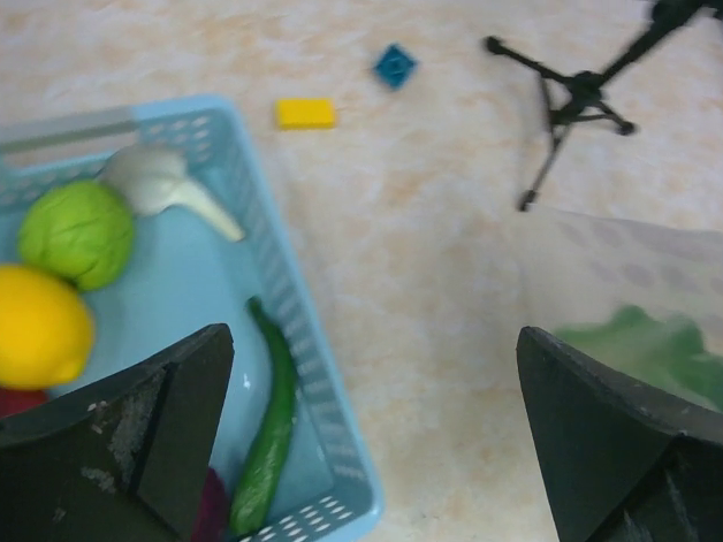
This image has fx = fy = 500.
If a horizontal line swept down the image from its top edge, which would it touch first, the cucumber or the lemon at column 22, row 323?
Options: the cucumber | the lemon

the lemon

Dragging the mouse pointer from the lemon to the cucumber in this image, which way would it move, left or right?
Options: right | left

right

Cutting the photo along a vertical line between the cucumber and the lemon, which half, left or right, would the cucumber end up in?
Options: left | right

right

